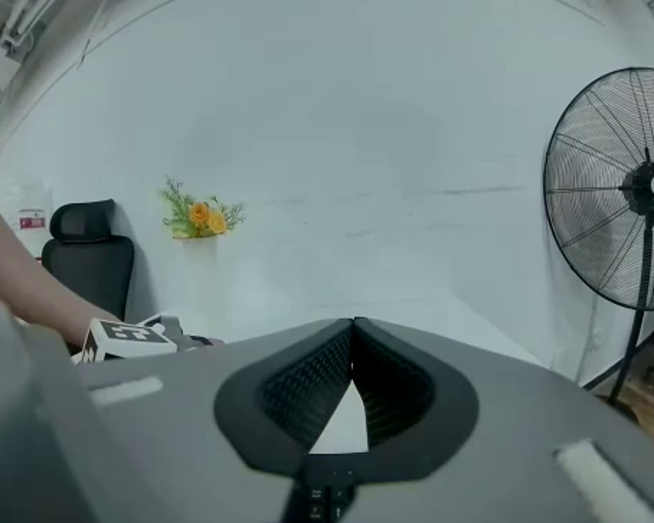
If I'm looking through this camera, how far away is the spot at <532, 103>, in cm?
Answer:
41.6 centimeters.
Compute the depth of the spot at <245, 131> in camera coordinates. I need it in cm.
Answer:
57.3 centimeters.
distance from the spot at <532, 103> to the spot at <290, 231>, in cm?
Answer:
93.2 centimeters.
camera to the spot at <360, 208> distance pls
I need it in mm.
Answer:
578 millimeters.
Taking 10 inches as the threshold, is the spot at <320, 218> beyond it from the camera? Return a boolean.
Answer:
True
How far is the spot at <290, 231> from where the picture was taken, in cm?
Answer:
61.7 centimeters.
